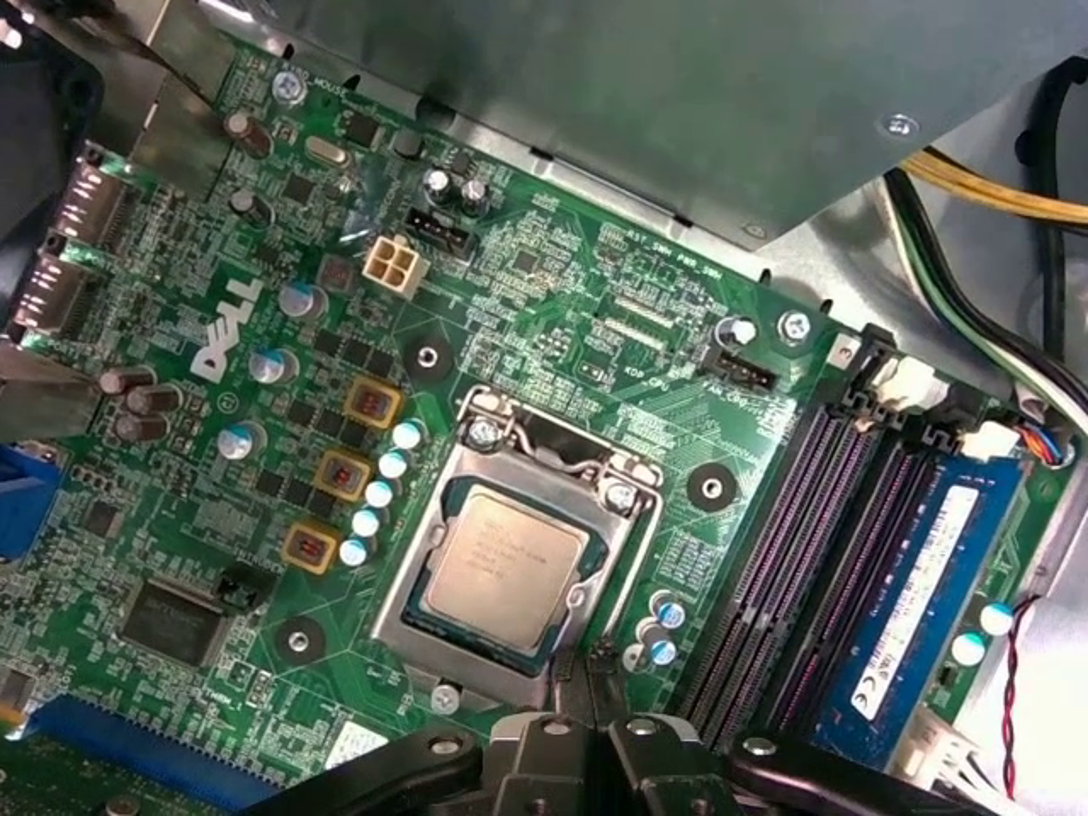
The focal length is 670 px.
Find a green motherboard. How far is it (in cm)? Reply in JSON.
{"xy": [553, 305], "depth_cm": 16.2}
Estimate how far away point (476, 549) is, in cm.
15.7
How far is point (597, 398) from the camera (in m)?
0.162
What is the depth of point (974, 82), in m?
0.081
